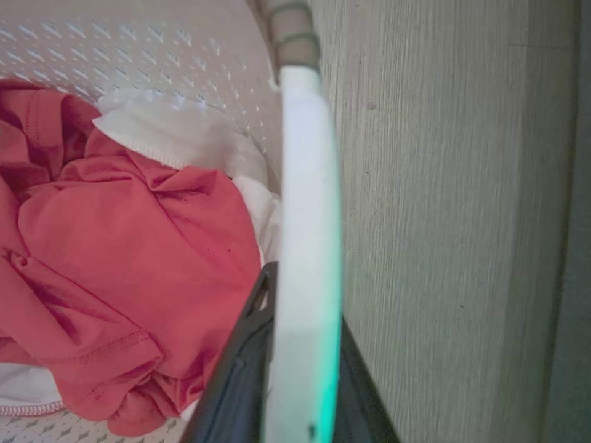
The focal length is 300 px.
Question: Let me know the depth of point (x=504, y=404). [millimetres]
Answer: That's 198 millimeters.

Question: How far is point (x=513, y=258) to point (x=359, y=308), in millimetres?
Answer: They're about 107 millimeters apart.

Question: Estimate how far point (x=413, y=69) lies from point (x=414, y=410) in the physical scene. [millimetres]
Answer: My estimate is 232 millimeters.

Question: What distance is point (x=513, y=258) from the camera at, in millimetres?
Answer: The depth is 202 millimeters.

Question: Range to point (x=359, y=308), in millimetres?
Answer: 210 millimeters or so.

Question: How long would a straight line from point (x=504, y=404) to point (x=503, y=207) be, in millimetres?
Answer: It comes to 129 millimeters.

